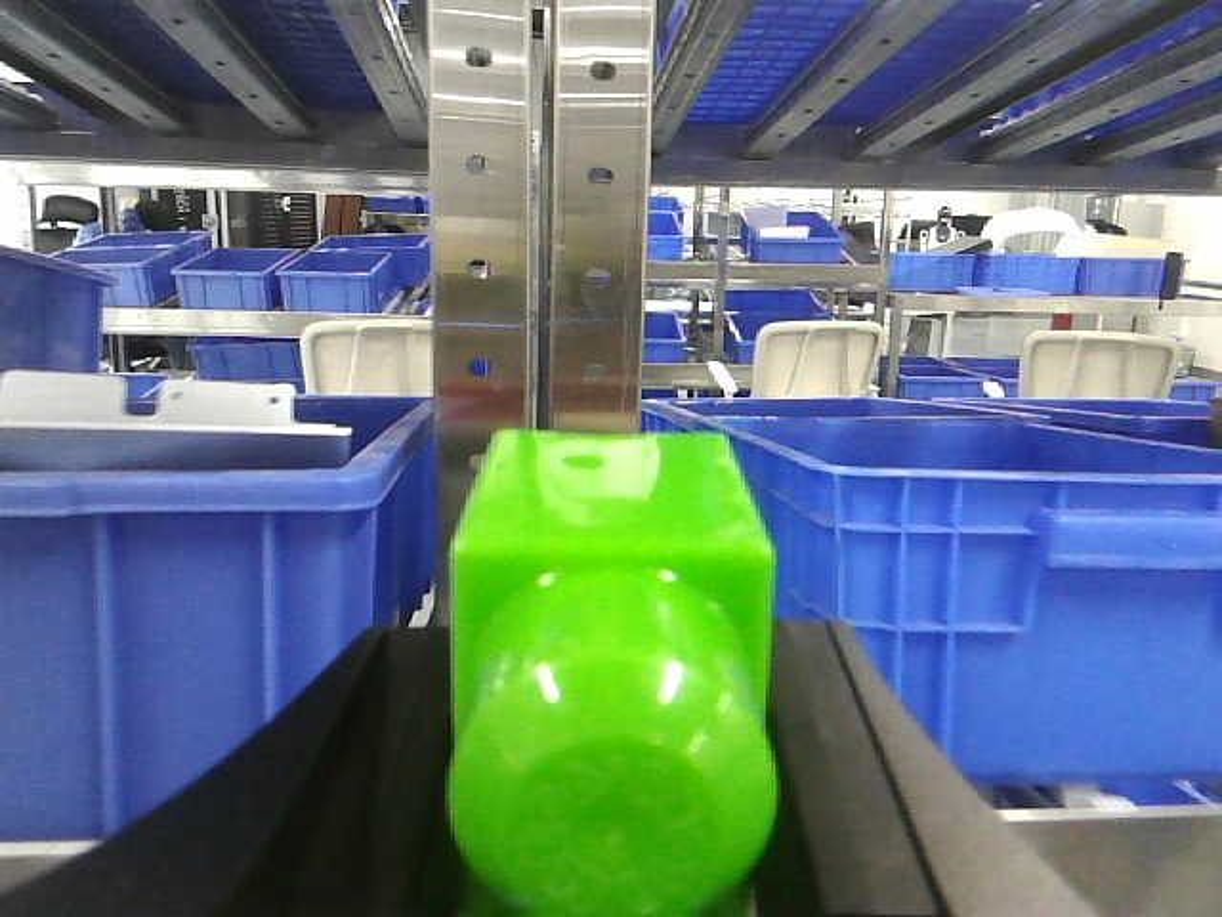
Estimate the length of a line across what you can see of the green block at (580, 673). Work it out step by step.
True size ≈ 2.9 cm
Endpoints: (453, 673), (768, 673)
Apparent size = 768 − 453 = 315 px
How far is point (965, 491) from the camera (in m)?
0.428
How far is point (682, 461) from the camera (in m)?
0.105
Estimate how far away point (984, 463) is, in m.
1.105
